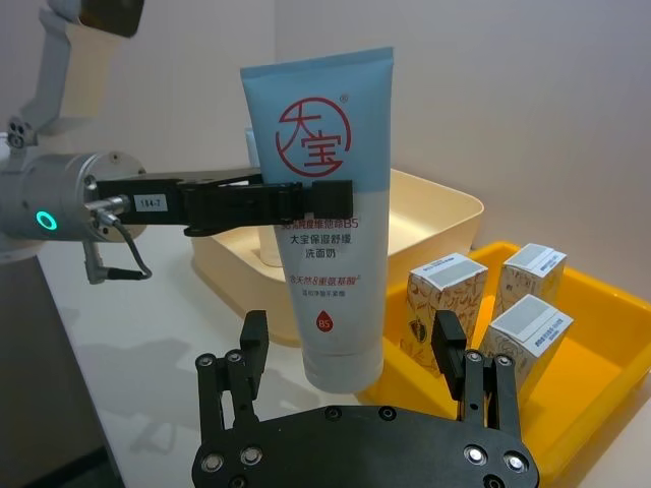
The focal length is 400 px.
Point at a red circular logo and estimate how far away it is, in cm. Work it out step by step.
Position in the image: (312, 149)
Endpoints: (313, 98), (313, 176)
Span in the image = 176 - 98 = 78 px
Real span ≈ 3.6 cm
Distance = focal length * real span / span in the image = 400 * 3.6 / 78 = 18.5 cm
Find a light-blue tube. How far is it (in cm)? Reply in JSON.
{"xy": [319, 112], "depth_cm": 18.5}
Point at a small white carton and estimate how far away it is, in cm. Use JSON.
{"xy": [532, 271], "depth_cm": 33.2}
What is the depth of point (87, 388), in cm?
34.4
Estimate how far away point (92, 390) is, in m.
0.343
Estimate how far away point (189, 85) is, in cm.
75.1
